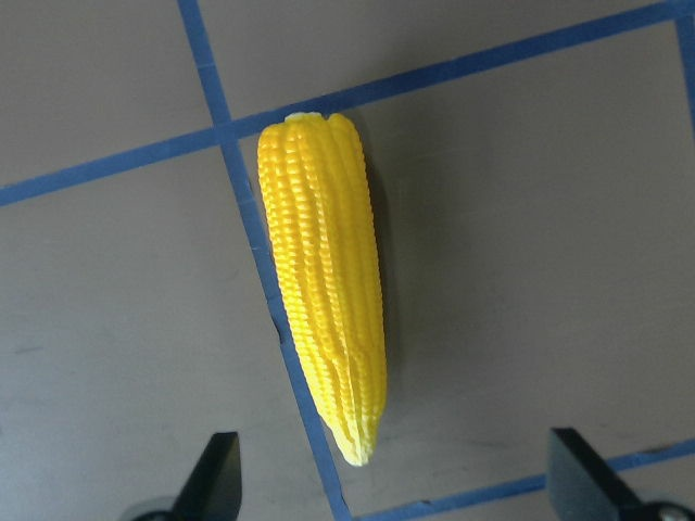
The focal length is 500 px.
Prompt: In the image, to point at the corn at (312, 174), up or down for the end effector?
Response: Up.

Prompt: Is the corn positioned to the left or right of the gripper in this frame?
Response: Left.

